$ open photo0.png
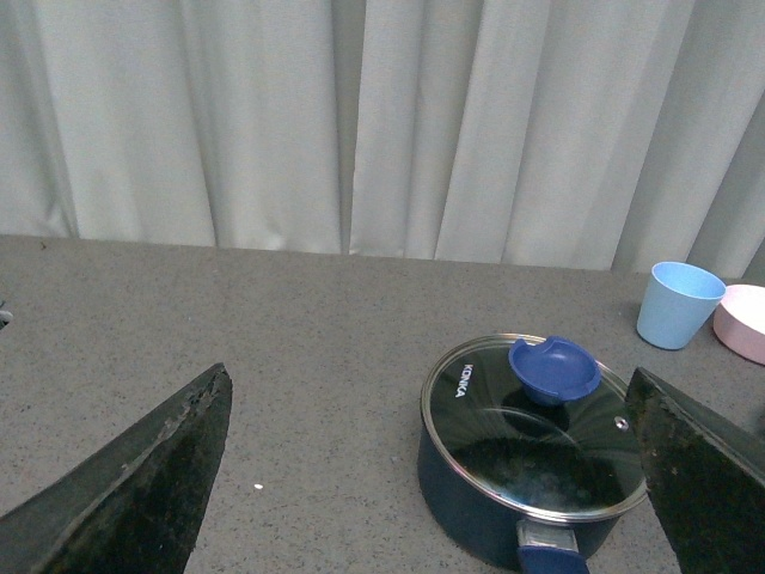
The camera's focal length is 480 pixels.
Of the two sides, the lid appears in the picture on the right.
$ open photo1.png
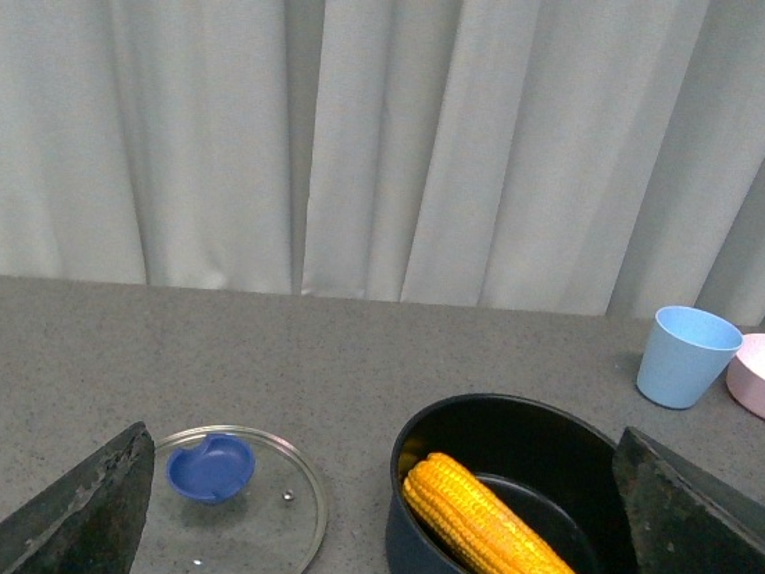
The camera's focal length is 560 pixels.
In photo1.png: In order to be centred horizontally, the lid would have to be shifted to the right.
